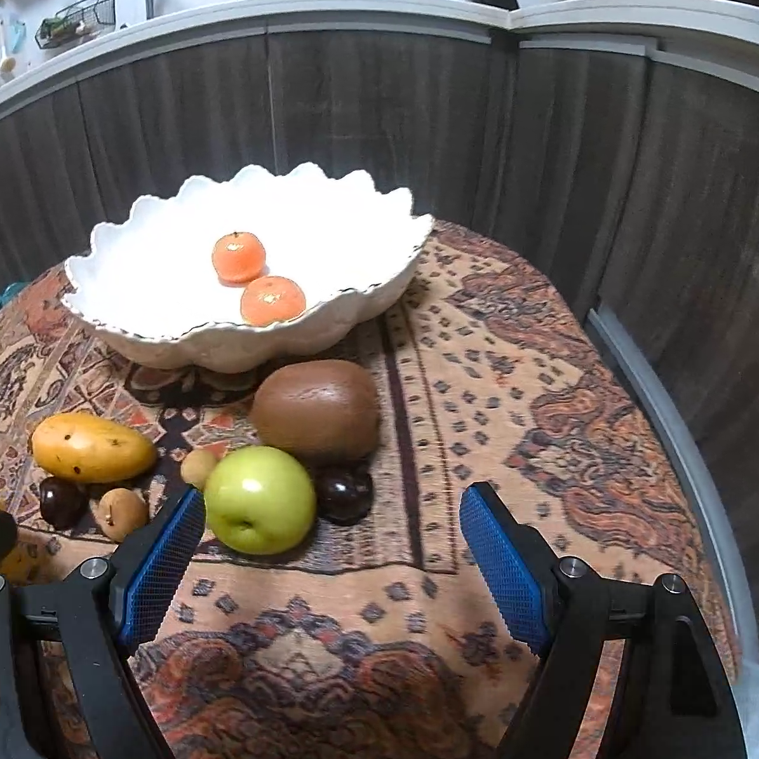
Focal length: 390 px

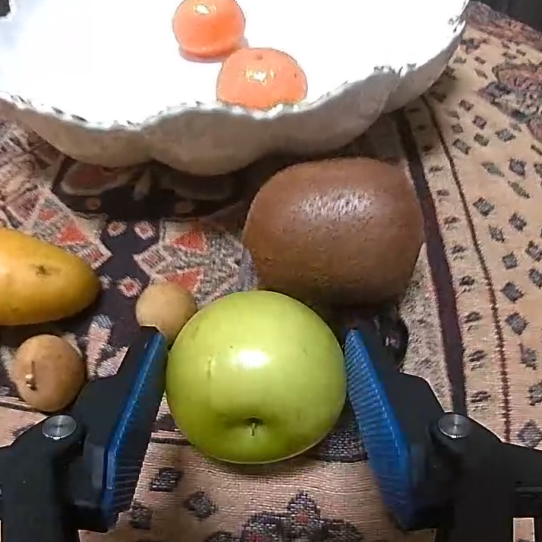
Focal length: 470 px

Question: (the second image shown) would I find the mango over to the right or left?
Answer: left

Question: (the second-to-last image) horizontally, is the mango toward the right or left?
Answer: left

